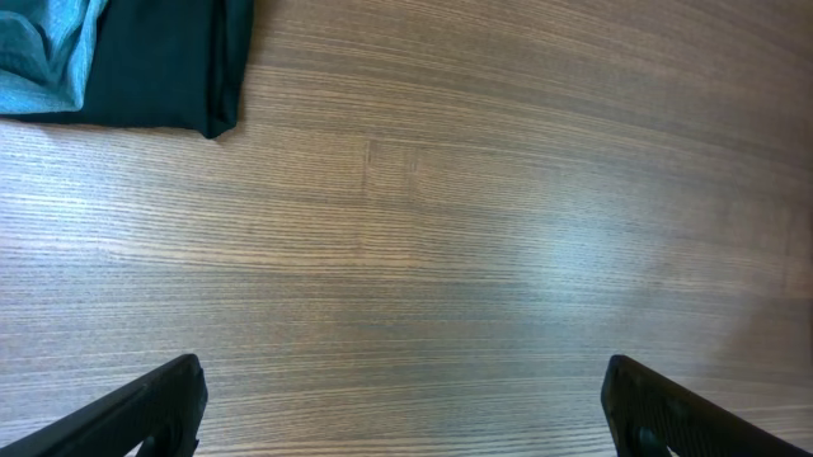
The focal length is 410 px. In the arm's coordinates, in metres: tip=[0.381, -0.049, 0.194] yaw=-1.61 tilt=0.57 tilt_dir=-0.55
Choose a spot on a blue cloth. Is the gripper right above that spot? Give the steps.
Blue cloth: pixel (46, 26)
Going straight down, the gripper lands at: (318, 284)
Gap right in the image ≈ -0.150 m
Gap up in the image ≈ 0.145 m
Image right, in the arm's axes = (cos(yaw), sin(yaw)) = (cos(-1.61), sin(-1.61)) = (-0.039, -0.999)
Image up, in the arm's axes = (-sin(yaw), cos(yaw)) = (0.999, -0.039)
Move = gap right · image right + gap up · image up = -0.150 · (-0.039, -0.999) + 0.145 · (0.999, -0.039) = (0.151, 0.144) m
New position = tip + move = (0.381, -0.049) + (0.151, 0.144) = (0.532, 0.095) m
Length of the move = √(0.151² + 0.144²) = 0.209 m
Lined up (within 0.02 m)? 0.209 ≥ 0.02, so no
